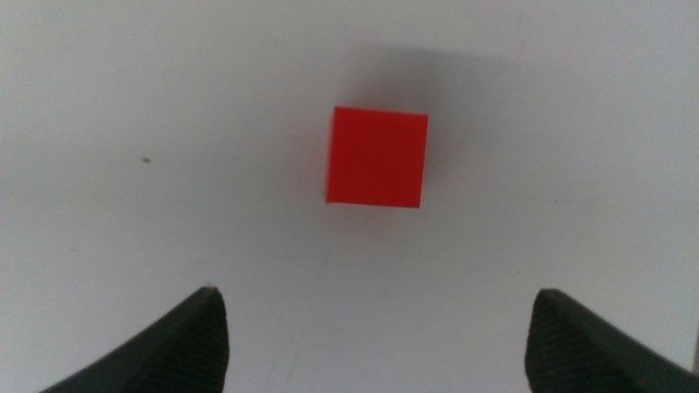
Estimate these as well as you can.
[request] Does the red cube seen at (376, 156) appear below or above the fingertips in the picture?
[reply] The red cube seen at (376, 156) appears above the fingertips in the picture.
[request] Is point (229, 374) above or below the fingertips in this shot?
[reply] In the shot, point (229, 374) is below the fingertips.
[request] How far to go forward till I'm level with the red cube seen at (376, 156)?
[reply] Something like 5.6in.
